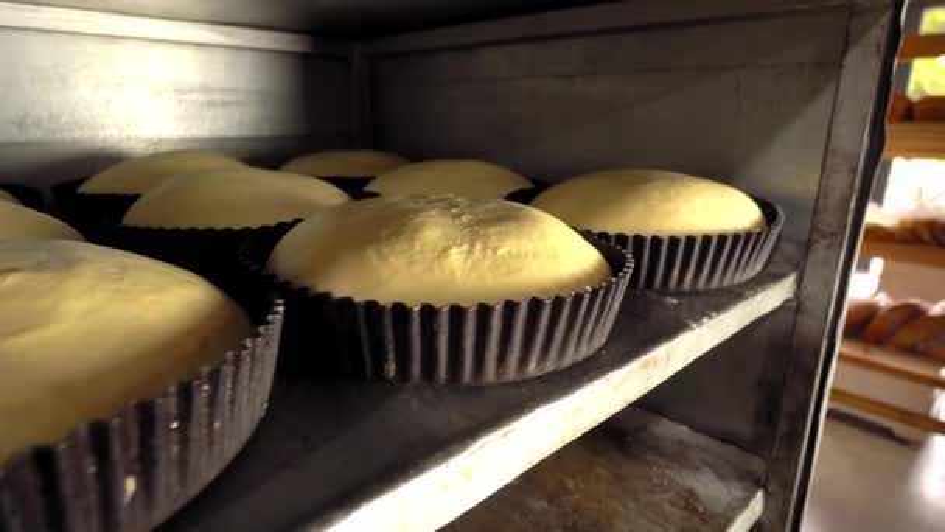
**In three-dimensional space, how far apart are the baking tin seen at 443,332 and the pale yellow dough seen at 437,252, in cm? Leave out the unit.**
6.3

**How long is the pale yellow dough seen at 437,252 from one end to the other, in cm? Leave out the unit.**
20.3

